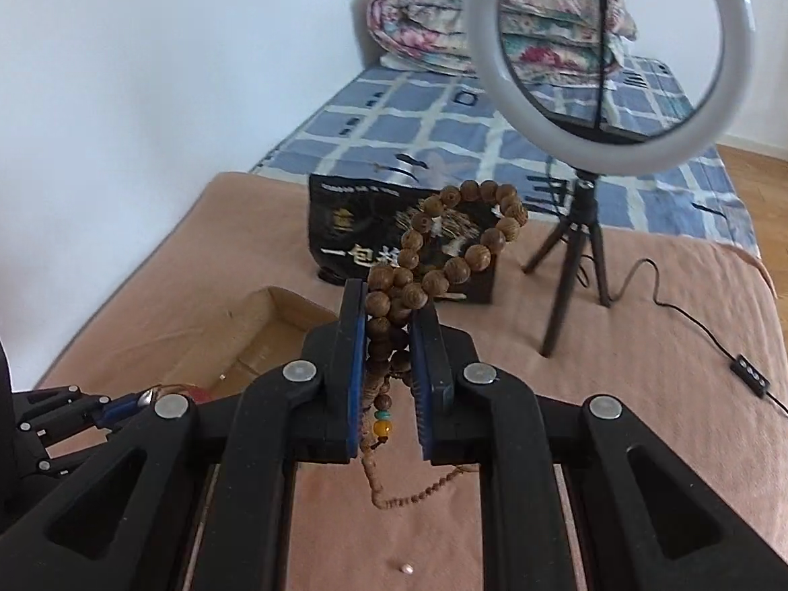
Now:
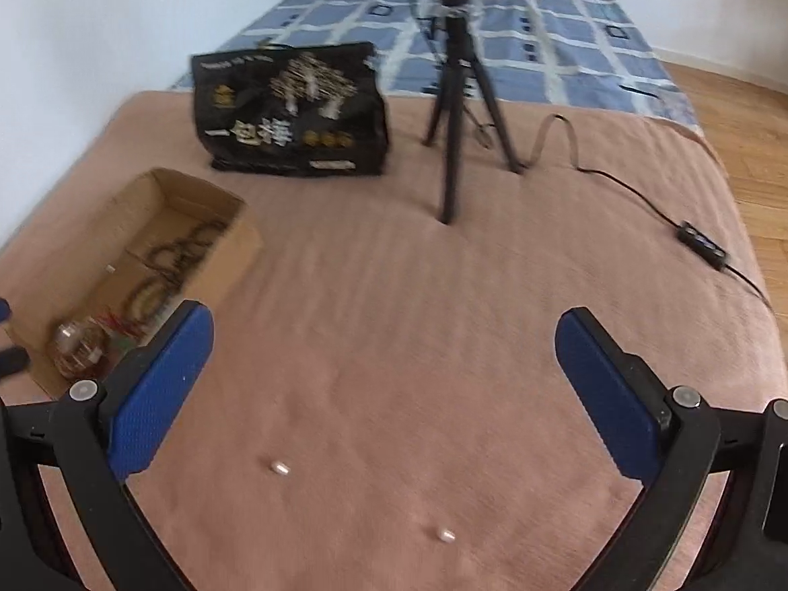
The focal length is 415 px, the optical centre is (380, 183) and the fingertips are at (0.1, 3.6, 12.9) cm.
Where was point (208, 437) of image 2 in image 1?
[339, 543]
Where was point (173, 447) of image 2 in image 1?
[307, 551]
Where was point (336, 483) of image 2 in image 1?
[452, 579]
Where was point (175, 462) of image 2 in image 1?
[309, 564]
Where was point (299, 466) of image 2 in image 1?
[422, 567]
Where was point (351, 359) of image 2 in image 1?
[466, 479]
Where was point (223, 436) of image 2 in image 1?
[354, 543]
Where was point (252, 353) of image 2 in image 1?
[379, 473]
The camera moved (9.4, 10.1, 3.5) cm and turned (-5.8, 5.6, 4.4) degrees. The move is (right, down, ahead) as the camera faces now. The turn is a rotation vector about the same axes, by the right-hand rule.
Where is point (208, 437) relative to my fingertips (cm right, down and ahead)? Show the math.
Same point in image 1: (339, 543)
Lens distortion: too large to triangulate
Depth by eye ≈ 26.0 cm
Right of the camera ≈ -13.5 cm
Down from the camera ≈ 19.9 cm
Offset = (right, down, depth) − fingertips = (-13.5, 19.9, 26.0) − (0.1, 3.6, 12.9) = (-13.6, 16.3, 13.1) cm
Between the fingers? no
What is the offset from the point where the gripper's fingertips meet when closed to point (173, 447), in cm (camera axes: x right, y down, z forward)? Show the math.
Same point in image 1: (307, 551)
Lens distortion: too large to triangulate
Depth by eye ≈ 25.1 cm
Right of the camera ≈ -16.5 cm
Down from the camera ≈ 21.1 cm
Offset = (right, down, depth) − fingertips = (-16.5, 21.1, 25.1) − (0.1, 3.6, 12.9) = (-16.6, 17.5, 12.2) cm
Between the fingers? no
